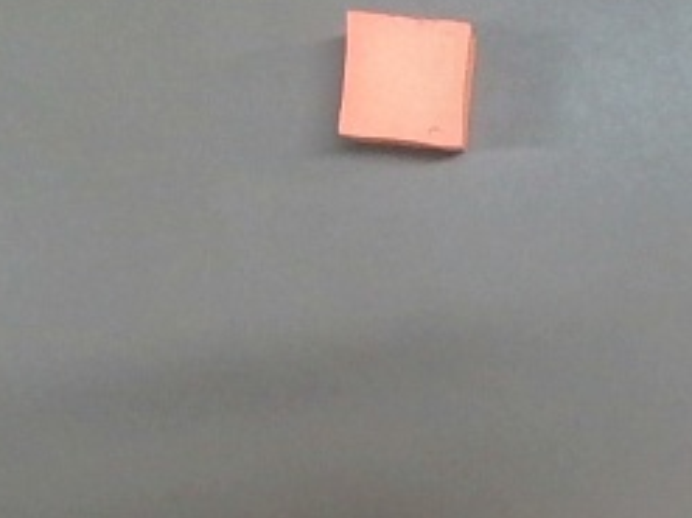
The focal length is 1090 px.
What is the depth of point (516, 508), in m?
0.637
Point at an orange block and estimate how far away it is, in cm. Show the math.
Location: (407, 77)
Edges: (343, 75), (471, 87)
Apparent span = sqrt((471 - 343)^2 + (87 - 75)^2) = 129 px
Real span ≈ 6.5 cm
Depth = focal length * real span / apparent span = 1090 * 6.5 / 129 = 54.9 cm
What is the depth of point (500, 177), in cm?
60.1
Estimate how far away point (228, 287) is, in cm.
61.8
